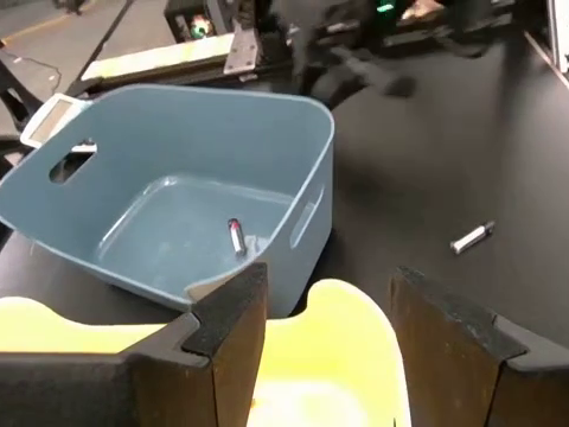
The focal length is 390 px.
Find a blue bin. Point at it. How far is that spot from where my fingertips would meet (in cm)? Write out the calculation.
Where the fingertips would meet: pixel (330, 284), depth ≈ 11.0 cm
Blue bin: pixel (211, 155), depth ≈ 42.7 cm
Ahead = object depth - fingertip depth = 42.7 - 11.0 = 31.7 cm
Right of the fingertips ≈ -10.3 cm
Down from the fingertips ≈ -8.7 cm
Total distance = sqrt(ahead^2 + right^2 + down^2) = sqrt(31.7^2 + (-10.3)^2 + (-8.7)^2) = 34.4 cm
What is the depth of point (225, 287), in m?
0.088
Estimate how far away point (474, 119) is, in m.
0.441
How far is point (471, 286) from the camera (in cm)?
31.4
